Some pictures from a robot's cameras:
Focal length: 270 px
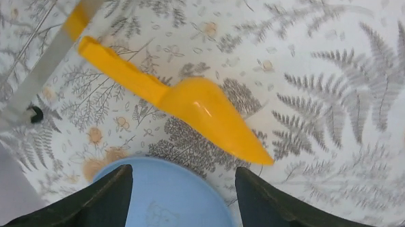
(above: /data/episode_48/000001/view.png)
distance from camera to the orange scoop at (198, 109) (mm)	234
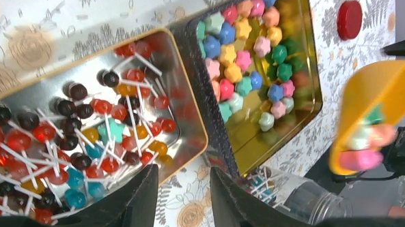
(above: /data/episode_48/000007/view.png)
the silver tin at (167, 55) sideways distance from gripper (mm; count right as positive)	-15
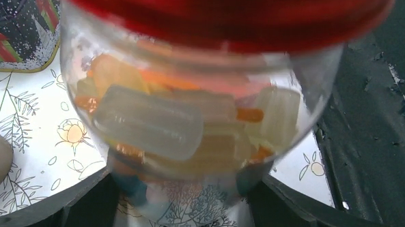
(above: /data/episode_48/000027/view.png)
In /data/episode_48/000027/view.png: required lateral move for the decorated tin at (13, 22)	left
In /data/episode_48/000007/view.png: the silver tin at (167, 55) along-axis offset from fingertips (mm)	121
